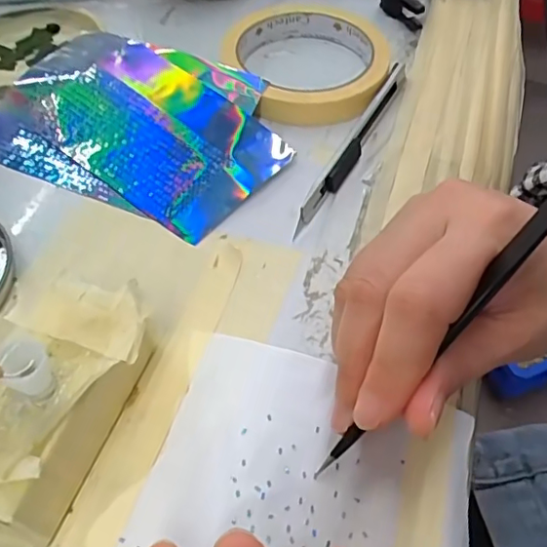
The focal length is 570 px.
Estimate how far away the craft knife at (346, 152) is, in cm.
29.6
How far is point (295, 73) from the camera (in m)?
0.323
